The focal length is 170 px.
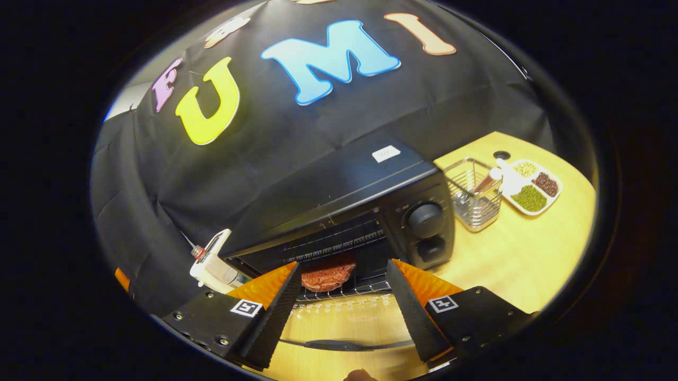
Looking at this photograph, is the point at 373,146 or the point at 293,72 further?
the point at 293,72

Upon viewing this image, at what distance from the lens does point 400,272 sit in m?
0.113

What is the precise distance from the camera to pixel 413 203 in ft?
0.436

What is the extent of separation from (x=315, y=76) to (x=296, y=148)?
24.2cm

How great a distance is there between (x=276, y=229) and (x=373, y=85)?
1.451 feet

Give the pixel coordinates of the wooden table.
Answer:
[519,254]

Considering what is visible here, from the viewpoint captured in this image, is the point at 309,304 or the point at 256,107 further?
the point at 256,107

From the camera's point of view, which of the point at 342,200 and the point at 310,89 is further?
the point at 310,89

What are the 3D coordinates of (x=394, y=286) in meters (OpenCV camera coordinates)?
(0.042, 0.081, 0.111)

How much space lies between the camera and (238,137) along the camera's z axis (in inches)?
17.10

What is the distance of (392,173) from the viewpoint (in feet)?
0.486

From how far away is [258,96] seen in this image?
1.223ft

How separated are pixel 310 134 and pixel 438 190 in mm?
395

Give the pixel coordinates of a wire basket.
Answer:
(472,196)

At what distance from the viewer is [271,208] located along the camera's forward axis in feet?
0.785

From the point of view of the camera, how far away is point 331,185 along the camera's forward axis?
0.195m

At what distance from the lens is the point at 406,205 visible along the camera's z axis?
0.439 feet

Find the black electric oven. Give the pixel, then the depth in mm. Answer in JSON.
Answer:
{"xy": [339, 190], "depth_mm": 172}

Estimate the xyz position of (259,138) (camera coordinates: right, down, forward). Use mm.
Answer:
(-243, -187, 440)

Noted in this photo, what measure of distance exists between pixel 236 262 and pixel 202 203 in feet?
1.743
